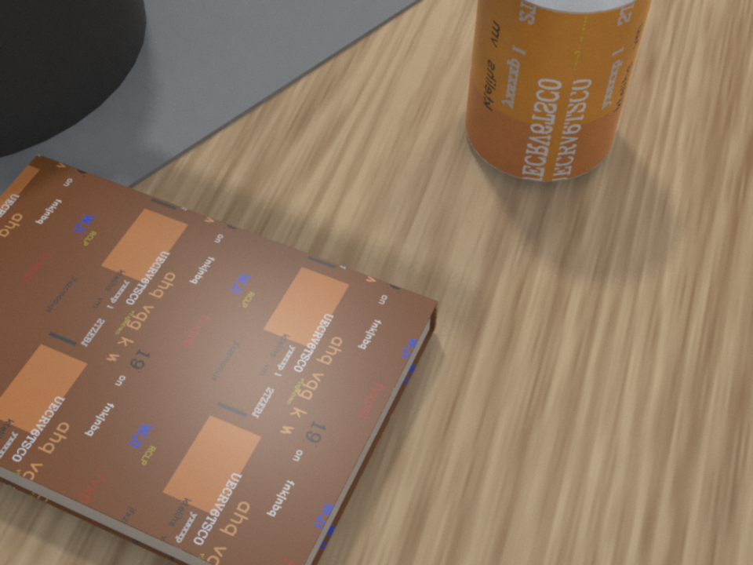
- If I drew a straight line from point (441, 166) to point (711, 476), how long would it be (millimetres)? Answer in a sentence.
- Taking depth into account, point (441, 166) and point (711, 476) are 194 mm apart.
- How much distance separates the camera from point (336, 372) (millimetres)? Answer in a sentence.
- Point (336, 372) is at a depth of 402 mm.
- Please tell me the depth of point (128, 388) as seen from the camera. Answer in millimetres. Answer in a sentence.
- The camera sees point (128, 388) at a depth of 397 mm.
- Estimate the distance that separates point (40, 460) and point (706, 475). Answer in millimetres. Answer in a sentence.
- The vector from point (40, 460) to point (706, 475) has a length of 258 mm.
